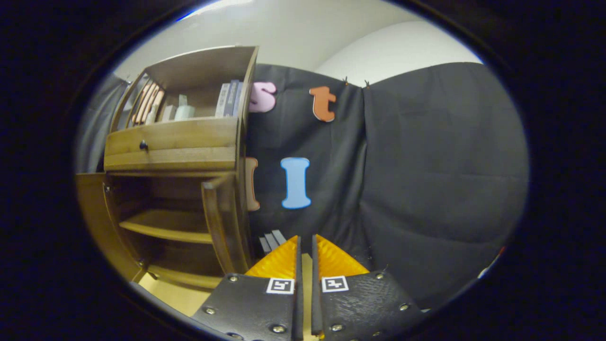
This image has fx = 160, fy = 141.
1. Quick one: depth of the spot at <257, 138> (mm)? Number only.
694
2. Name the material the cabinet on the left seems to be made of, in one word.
Wood
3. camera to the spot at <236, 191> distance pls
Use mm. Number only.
340
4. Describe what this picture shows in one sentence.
A fisheye view shows a gripper with orange fingers in front of an open wooden cabinet and a black curtain with large colorful letters on it.
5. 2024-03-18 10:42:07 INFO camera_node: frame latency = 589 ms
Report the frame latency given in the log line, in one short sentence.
The frame latency is 589 ms.
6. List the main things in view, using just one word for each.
Cabinet, curtain, letters, gripper, books, wall
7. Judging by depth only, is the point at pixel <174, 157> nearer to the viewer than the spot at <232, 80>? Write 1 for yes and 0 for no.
1
